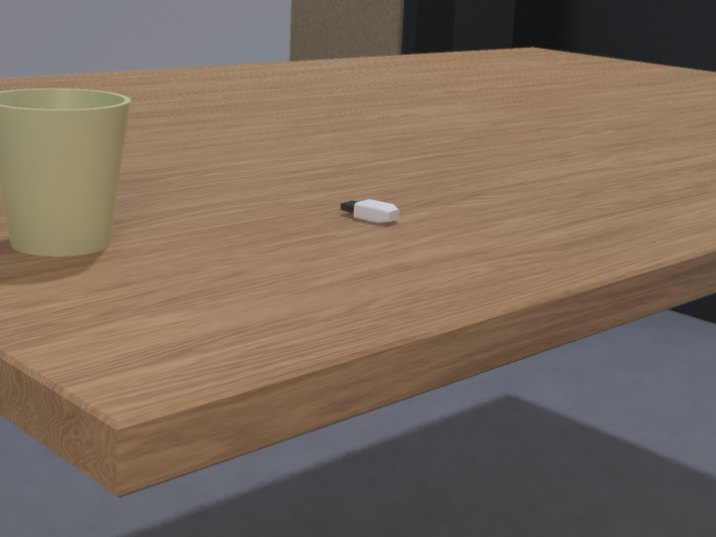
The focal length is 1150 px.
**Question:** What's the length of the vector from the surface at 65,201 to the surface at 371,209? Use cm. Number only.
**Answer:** 19

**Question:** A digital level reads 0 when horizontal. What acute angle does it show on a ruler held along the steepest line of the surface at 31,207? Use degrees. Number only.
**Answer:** 82

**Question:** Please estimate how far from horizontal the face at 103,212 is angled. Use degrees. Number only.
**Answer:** 82

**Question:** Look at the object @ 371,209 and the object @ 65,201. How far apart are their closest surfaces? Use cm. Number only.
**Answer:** 15

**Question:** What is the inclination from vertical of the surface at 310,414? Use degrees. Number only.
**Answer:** 0

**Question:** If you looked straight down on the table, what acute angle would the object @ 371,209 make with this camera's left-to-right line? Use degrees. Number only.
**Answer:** 37

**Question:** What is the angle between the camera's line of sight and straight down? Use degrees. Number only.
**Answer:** 73

